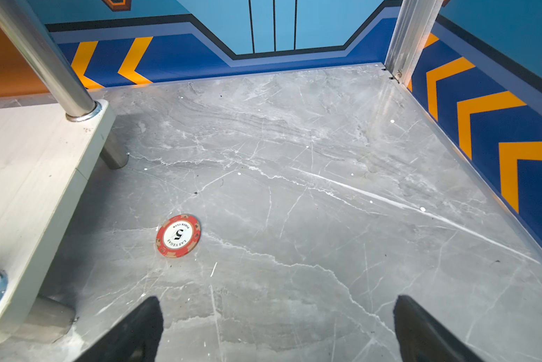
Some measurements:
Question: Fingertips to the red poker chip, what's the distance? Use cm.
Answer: 15

